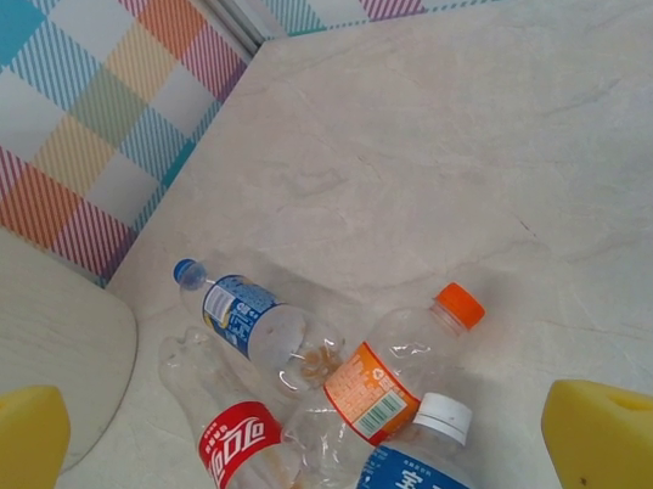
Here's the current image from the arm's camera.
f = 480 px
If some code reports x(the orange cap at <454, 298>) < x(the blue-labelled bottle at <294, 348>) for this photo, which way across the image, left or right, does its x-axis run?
Left
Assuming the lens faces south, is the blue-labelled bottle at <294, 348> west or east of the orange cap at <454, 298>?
East
